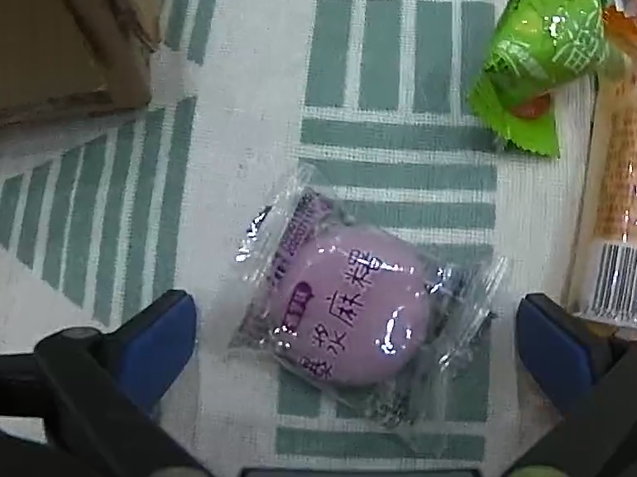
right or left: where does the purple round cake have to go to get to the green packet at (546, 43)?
Right
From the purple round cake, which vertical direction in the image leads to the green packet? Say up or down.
Up
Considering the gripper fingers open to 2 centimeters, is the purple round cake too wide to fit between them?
Yep
